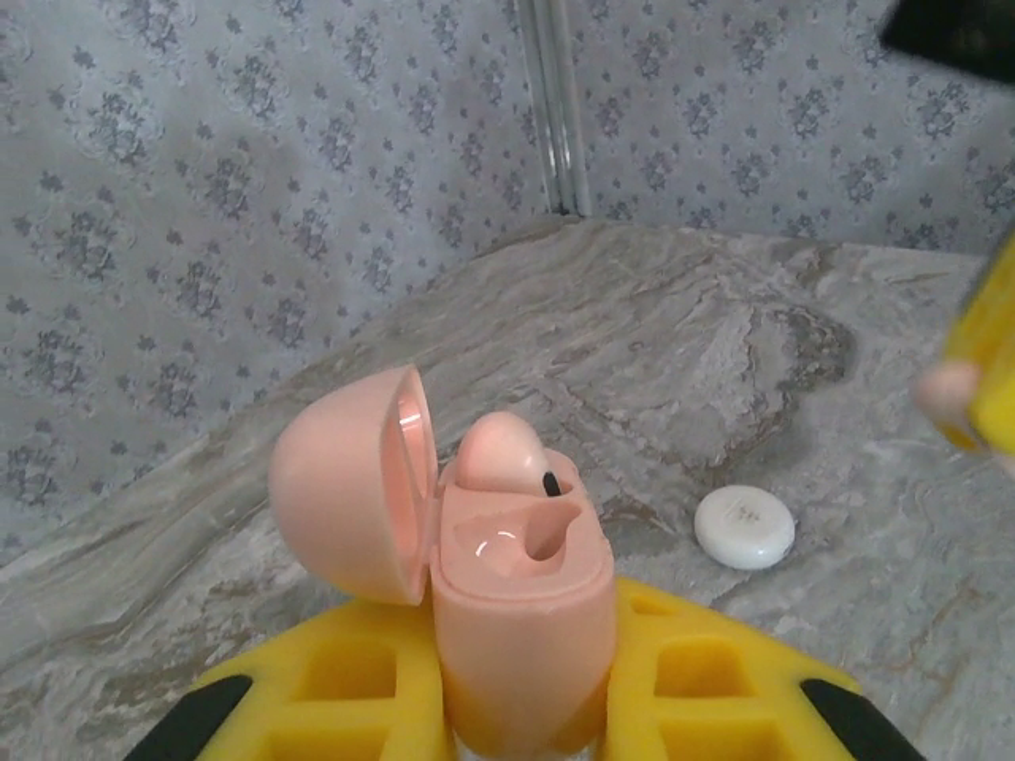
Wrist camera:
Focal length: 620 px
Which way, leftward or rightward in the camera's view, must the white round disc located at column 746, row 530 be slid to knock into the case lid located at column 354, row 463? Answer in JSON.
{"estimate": "leftward"}
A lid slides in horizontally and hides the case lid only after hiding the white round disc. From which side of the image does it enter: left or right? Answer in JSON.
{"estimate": "right"}
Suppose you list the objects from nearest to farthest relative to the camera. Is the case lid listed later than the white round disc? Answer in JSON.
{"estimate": "no"}
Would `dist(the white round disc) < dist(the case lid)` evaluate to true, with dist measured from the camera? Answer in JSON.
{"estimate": "no"}
